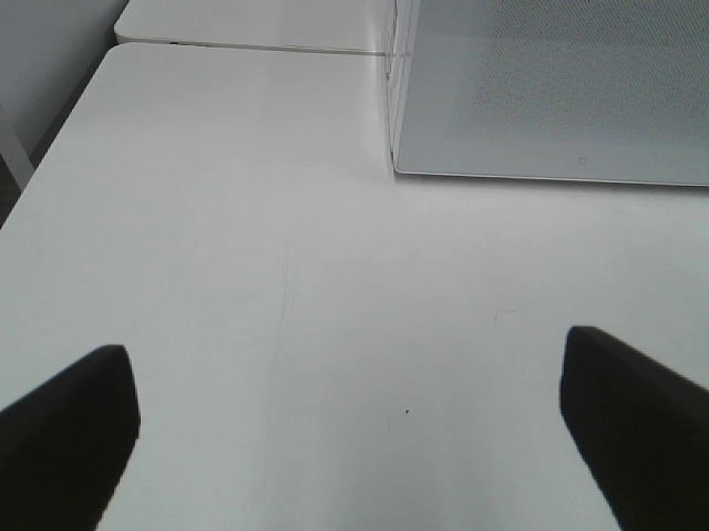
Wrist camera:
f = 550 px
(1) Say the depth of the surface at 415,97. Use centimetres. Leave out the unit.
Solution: 46.2
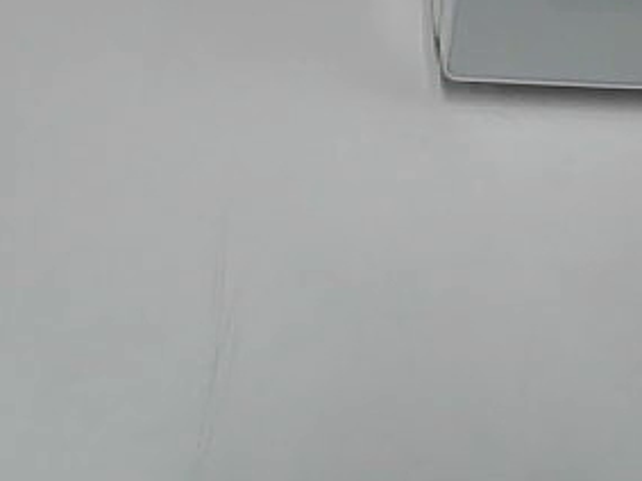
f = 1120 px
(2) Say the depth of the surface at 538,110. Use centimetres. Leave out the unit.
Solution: 52.4
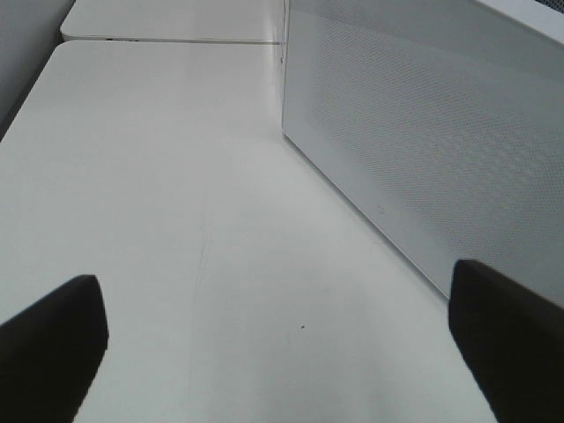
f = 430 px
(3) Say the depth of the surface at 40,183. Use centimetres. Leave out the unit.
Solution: 48.6
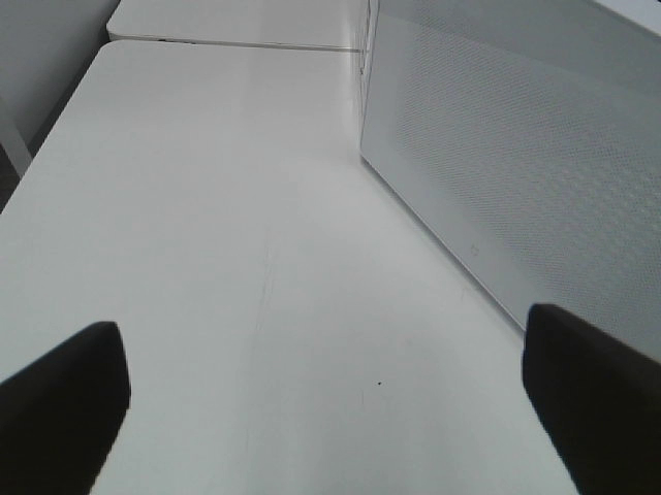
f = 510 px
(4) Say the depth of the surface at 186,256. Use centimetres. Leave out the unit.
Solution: 44.8
